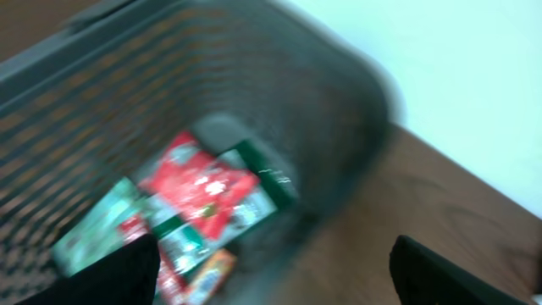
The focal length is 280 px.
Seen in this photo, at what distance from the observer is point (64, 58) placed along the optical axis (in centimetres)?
24.0

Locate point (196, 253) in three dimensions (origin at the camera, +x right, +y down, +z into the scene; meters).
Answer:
(-0.111, 0.148, 0.400)

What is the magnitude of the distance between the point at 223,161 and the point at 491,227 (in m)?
0.500

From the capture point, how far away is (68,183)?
12.75 inches

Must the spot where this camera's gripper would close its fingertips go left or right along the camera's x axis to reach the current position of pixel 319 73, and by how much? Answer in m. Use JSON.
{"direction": "right", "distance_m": 0.049}

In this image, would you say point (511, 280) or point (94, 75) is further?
point (511, 280)

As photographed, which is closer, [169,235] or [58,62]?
[58,62]

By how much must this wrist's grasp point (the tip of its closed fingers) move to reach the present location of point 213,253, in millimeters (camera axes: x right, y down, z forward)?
(-86, 115, 309)

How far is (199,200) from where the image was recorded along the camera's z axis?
0.413 m

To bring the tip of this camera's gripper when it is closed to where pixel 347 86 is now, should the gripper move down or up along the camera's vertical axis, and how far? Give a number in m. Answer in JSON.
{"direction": "up", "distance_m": 0.099}

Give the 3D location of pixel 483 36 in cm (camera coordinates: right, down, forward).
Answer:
(27.2, -15.0, 35.3)

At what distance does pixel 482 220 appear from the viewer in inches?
19.72

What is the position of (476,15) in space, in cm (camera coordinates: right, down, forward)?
(25.6, -17.2, 34.2)

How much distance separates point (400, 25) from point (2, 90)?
1.558 feet

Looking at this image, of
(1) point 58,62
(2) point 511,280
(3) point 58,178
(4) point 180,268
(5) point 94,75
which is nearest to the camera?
(1) point 58,62

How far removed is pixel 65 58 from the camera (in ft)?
0.792

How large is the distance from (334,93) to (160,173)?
29.4 centimetres

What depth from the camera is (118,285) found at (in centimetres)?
7.6

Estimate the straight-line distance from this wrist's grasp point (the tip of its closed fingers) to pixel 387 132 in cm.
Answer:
20.1

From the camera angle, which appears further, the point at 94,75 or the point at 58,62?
the point at 94,75

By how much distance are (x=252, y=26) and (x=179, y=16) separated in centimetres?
8.0

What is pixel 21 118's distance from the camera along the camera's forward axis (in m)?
0.239

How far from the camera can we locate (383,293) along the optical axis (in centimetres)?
44.1

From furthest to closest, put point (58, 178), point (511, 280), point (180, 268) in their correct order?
point (511, 280), point (180, 268), point (58, 178)

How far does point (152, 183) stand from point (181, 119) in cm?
11.1

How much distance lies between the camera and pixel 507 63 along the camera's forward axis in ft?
1.166

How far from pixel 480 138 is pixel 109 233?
60.1 centimetres
